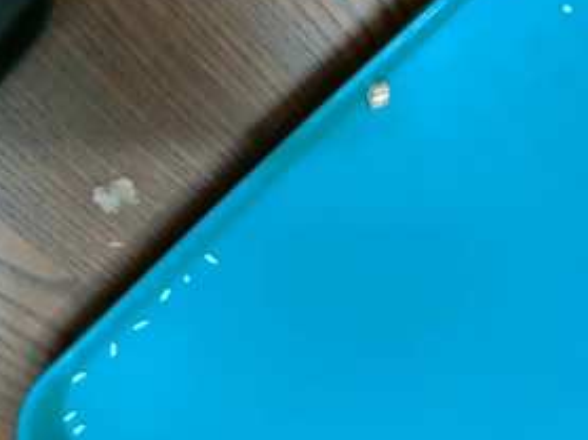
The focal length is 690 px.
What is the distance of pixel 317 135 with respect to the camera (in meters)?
0.24

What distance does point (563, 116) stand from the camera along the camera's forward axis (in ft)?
0.85

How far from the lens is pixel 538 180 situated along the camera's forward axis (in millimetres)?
269

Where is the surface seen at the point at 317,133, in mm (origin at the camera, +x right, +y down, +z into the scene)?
(8, -31, 242)

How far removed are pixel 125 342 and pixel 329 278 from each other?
0.273 ft

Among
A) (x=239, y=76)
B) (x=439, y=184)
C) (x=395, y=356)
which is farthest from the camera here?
(x=395, y=356)

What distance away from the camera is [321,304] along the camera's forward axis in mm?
276

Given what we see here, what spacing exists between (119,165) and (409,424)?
0.567 feet

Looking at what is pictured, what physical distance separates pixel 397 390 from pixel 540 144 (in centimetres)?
12.1

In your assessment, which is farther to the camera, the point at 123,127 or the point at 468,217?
the point at 468,217

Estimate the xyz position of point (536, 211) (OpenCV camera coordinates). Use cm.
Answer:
(9.7, -0.4, 27.5)

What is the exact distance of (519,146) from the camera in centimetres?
26.1

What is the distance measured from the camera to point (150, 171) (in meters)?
0.24

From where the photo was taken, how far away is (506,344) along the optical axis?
0.986ft

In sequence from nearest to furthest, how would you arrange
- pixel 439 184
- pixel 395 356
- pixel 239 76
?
pixel 239 76 < pixel 439 184 < pixel 395 356

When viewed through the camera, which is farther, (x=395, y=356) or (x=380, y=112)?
(x=395, y=356)

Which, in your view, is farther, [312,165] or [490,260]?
[490,260]

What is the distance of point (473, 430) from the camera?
0.32 metres

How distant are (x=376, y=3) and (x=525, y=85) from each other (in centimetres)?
6.5

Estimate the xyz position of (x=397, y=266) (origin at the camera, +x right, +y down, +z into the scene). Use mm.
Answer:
(41, 18, 275)

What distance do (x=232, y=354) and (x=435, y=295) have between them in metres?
0.09

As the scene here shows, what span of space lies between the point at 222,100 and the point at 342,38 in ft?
0.15

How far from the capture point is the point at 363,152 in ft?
0.82
